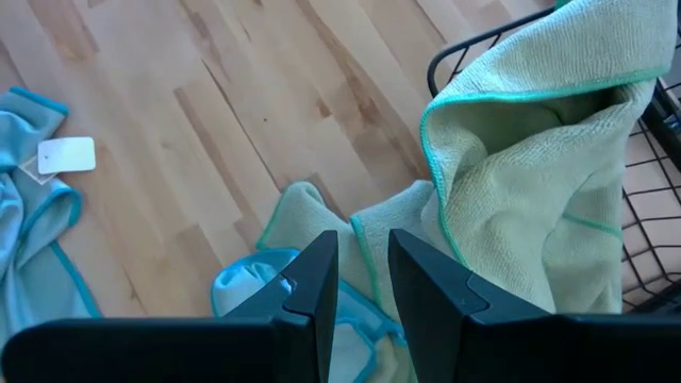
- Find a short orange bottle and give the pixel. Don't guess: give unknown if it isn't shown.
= unknown
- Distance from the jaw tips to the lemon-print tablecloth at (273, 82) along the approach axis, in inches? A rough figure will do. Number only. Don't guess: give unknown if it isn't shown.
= unknown
